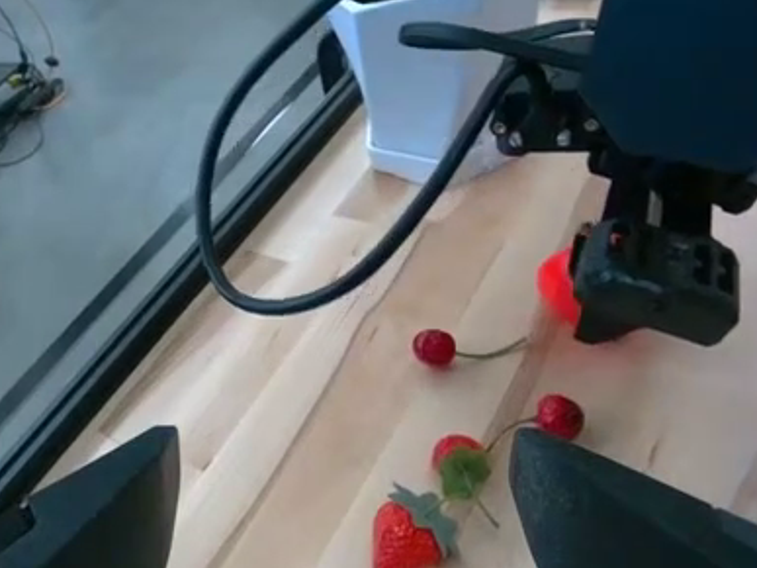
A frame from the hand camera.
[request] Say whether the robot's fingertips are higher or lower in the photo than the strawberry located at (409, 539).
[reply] The robot's fingertips are higher in the photo.
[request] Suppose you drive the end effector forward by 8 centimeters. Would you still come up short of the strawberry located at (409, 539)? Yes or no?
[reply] Yes.
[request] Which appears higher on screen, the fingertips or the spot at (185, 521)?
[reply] The fingertips are higher in the picture.
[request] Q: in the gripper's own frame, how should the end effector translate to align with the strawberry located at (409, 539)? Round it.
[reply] Needs 4 centimeters right and 12 centimeters down to point at the strawberry located at (409, 539).
